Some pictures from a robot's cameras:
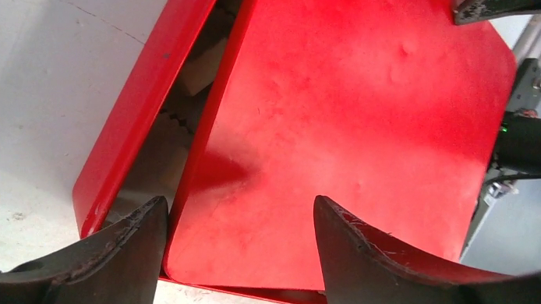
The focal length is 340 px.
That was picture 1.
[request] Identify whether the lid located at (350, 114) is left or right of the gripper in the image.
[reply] right
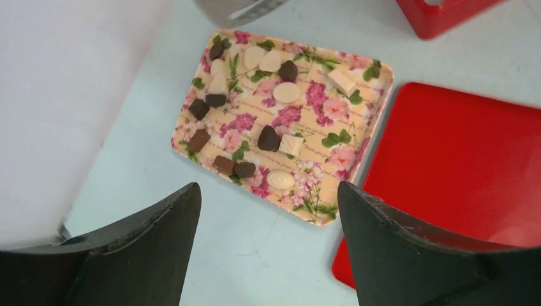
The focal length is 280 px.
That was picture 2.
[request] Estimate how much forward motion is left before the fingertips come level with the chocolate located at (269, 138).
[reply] around 170 millimetres
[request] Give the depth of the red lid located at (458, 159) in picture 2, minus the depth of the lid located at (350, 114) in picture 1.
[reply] 117 millimetres
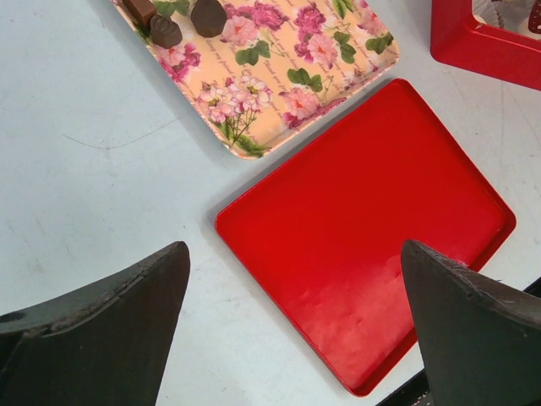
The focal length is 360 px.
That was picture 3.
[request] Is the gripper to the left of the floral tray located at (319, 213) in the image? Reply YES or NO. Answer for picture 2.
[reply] YES
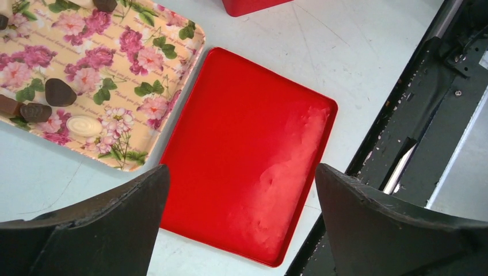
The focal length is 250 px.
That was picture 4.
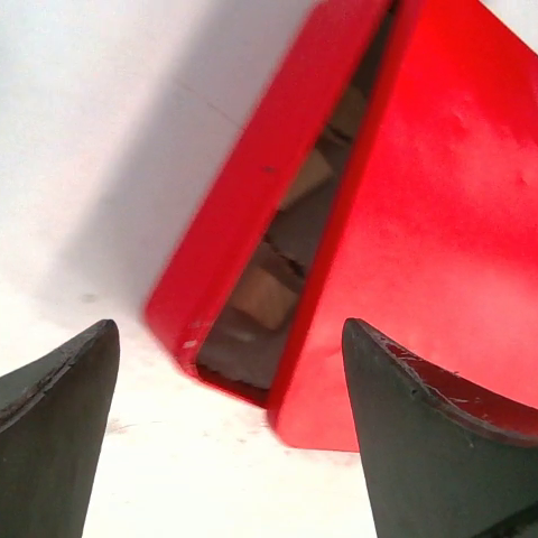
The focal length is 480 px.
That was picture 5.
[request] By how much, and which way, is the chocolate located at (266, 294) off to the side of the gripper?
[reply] right by 17 millimetres
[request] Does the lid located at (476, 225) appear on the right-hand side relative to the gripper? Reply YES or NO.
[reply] YES
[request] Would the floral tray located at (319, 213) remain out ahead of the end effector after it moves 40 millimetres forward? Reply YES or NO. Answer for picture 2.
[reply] YES
